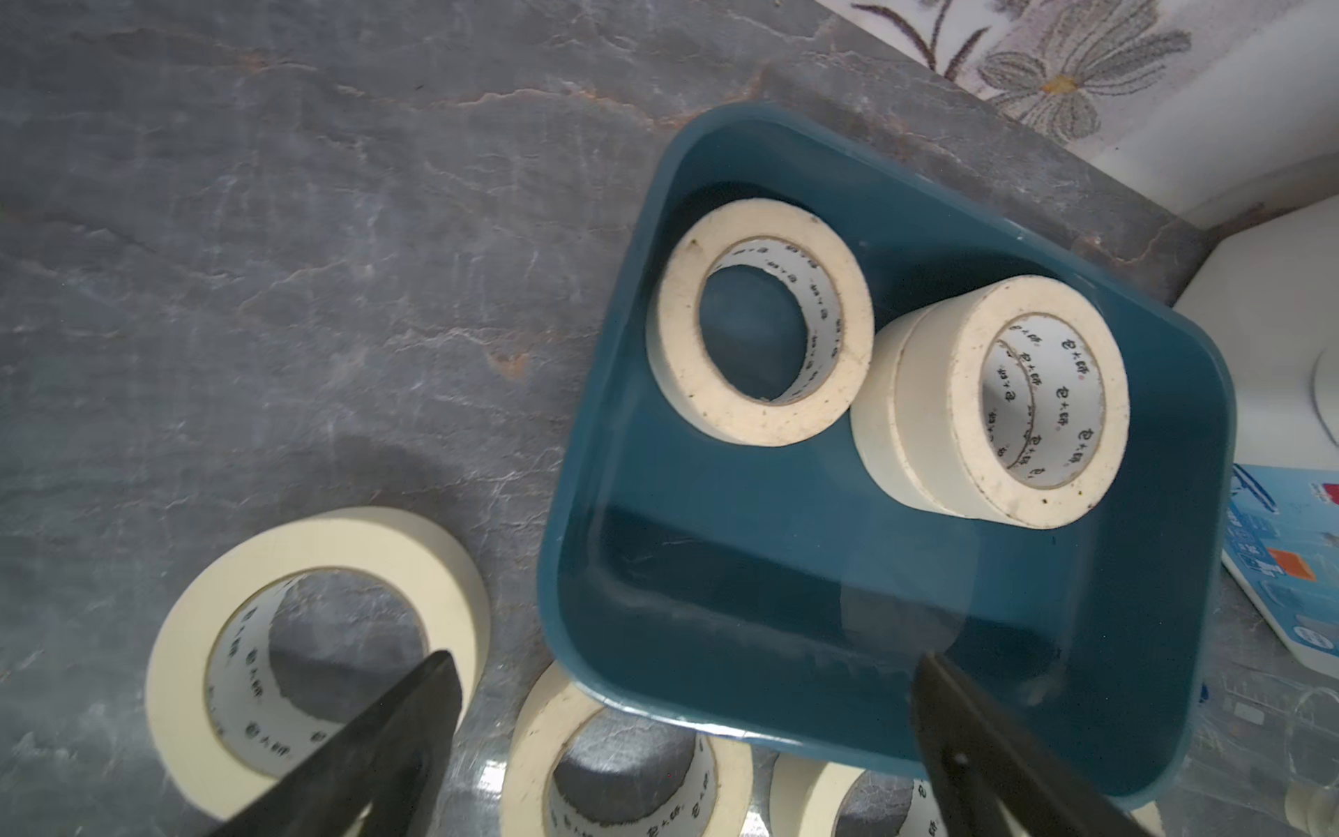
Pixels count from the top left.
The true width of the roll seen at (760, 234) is 4.5 inches.
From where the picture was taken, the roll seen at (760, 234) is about 9.1 inches away.
